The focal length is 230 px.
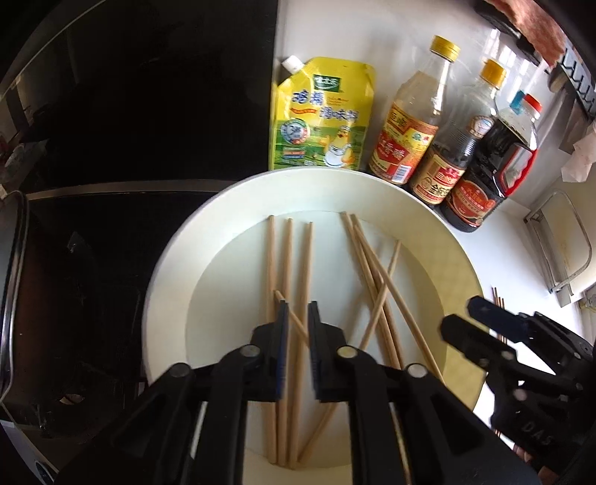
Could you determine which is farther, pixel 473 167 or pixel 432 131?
pixel 473 167

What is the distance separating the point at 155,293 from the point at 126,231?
0.579ft

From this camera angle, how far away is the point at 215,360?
6.61 inches

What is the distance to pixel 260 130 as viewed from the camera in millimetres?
226

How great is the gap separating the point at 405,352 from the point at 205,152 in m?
0.313

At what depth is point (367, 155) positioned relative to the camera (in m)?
0.310

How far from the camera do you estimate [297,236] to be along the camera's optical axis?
0.237 m

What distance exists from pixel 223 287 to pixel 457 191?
1.150 ft

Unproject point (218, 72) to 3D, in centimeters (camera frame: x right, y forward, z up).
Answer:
(-7.6, 16.0, 17.1)

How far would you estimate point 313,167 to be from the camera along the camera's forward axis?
0.211 m

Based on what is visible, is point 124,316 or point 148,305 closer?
point 148,305

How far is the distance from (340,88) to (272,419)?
360 mm

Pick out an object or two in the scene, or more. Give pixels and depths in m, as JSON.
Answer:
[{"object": "white plate", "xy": [171, 284], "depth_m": 0.158}]

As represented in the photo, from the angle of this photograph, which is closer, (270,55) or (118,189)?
(270,55)

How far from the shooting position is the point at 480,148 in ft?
0.733

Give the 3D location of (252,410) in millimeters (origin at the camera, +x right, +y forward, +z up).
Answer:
(-37, 150, -130)

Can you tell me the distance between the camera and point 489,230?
0.333 m

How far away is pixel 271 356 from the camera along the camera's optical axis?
77 millimetres
